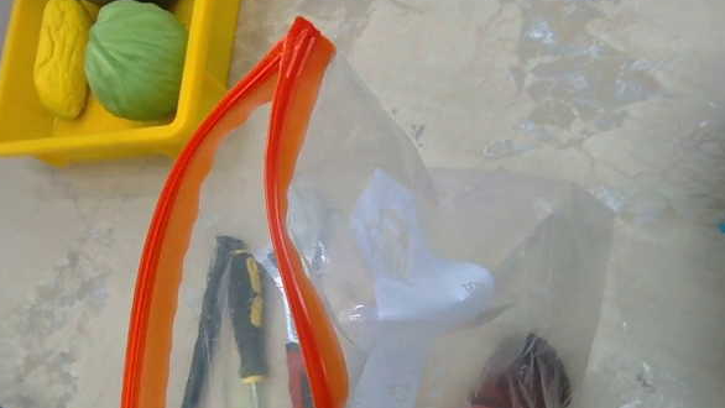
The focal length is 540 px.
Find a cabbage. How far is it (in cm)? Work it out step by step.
Location: (139, 36)
Opposite edges: (85, 53), (182, 67)
Span in pixels = sqrt((182 - 85)**2 + (67 - 53)**2) = 98 px
True span ~ 8.1 cm
Distance from the camera = focal length * true span / span in pixels = 540 * 8.1 / 98 = 44.6 cm
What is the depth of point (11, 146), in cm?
49.7
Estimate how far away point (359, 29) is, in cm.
44.2
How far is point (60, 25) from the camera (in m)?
0.528
